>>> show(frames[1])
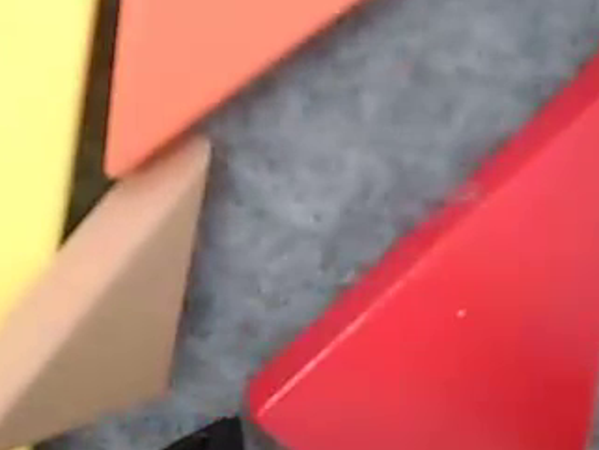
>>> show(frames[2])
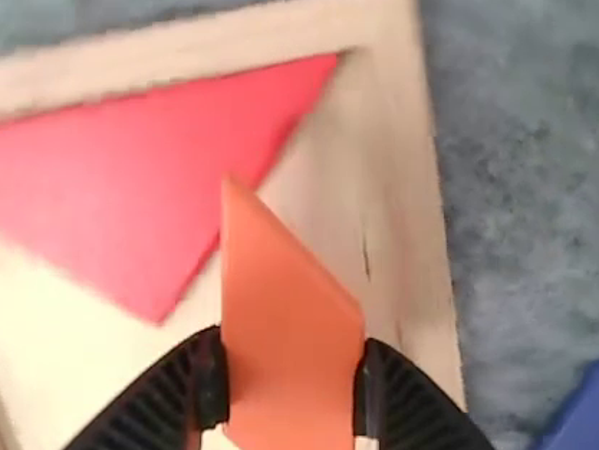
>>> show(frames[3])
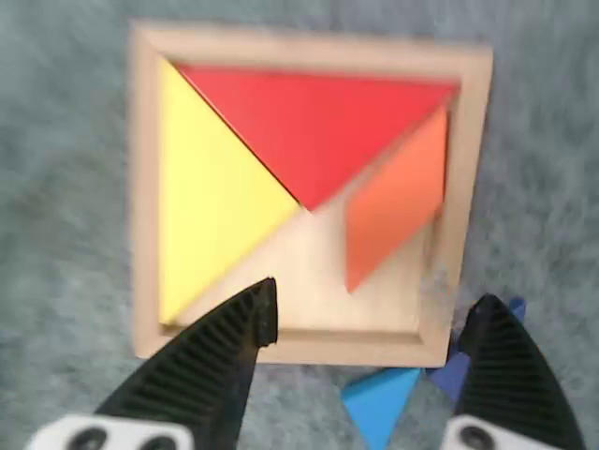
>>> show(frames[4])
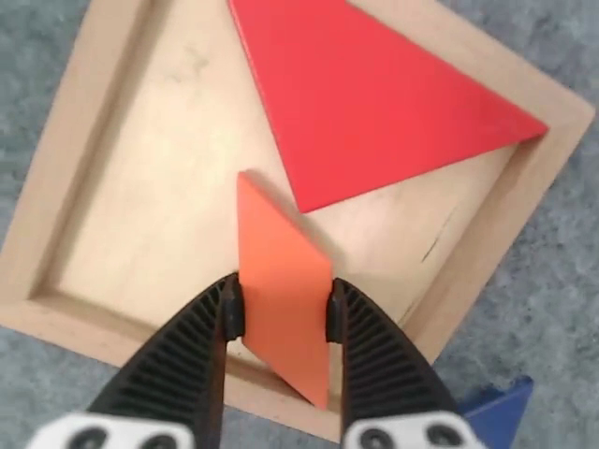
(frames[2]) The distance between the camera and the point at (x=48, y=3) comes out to 13.0 centimetres.
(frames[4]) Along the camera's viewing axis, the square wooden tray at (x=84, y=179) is 11.3 centimetres out.
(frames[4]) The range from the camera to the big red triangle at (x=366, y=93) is 10.7 centimetres.
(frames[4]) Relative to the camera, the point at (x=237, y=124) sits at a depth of 11.3 centimetres.
